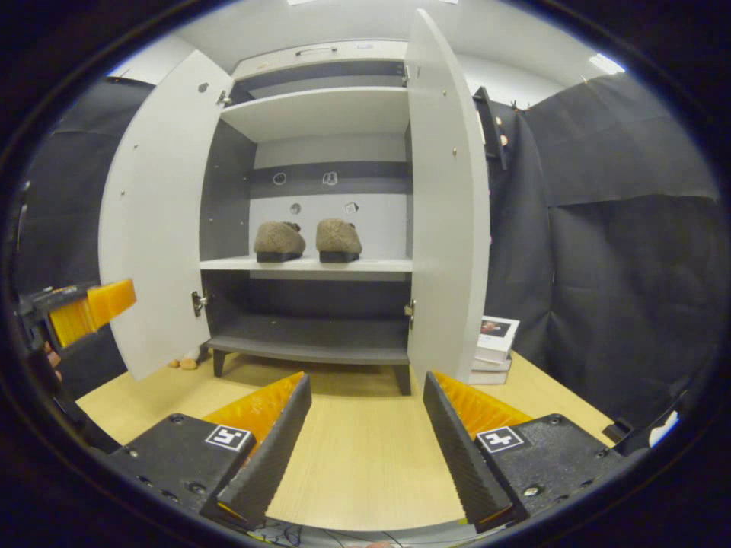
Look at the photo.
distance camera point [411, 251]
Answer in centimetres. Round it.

57 centimetres

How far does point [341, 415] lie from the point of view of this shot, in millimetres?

386 millimetres

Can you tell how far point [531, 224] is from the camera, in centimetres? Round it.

90 centimetres

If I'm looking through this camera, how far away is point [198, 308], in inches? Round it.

17 inches

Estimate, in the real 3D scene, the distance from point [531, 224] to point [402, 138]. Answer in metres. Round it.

0.73 metres

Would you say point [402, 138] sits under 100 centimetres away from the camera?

yep

